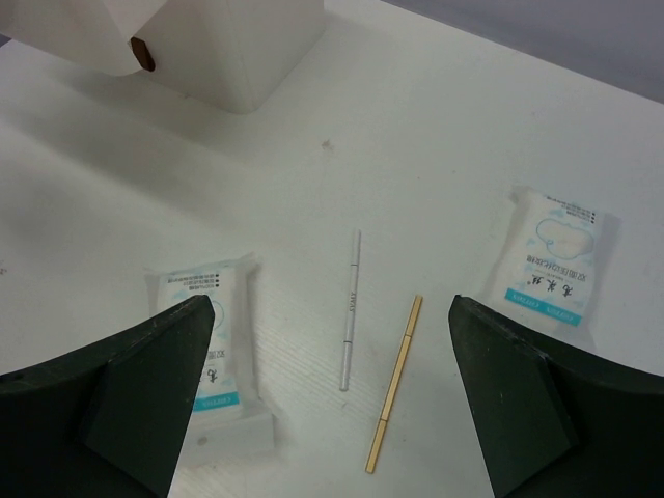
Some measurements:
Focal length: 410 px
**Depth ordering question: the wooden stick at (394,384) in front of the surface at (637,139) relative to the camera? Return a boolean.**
true

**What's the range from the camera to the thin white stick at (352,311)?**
approximately 0.371 m

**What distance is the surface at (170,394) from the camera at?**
approximately 0.112 m

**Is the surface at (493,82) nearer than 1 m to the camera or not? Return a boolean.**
true

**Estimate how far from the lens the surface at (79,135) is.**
approximately 0.479 m

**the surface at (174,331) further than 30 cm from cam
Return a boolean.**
false

